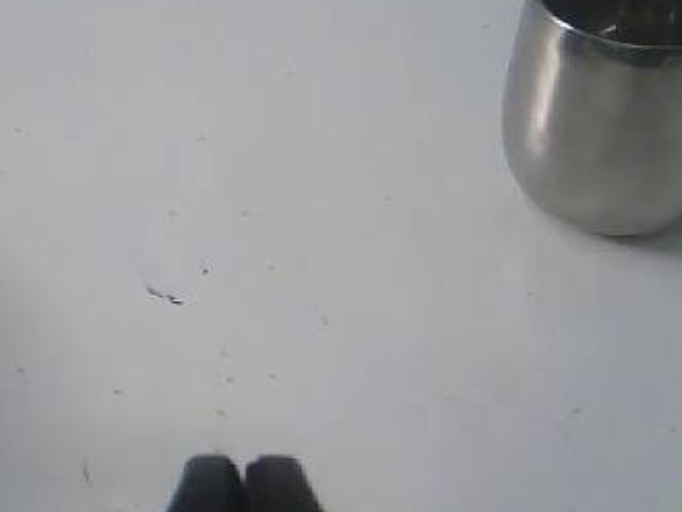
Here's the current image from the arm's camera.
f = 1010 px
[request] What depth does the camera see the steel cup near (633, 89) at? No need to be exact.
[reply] I'd estimate 29 cm.
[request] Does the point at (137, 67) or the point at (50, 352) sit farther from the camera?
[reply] It's the point at (137, 67).
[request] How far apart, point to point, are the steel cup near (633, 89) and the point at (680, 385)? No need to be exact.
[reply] About 8 cm, straight-line.
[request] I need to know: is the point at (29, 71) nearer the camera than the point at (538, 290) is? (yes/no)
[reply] No.
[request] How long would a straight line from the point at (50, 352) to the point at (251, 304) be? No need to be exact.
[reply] Around 6 cm.
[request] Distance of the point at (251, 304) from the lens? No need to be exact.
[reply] Looks like 32 cm.
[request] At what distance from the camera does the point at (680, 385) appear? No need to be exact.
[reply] That's 30 cm.
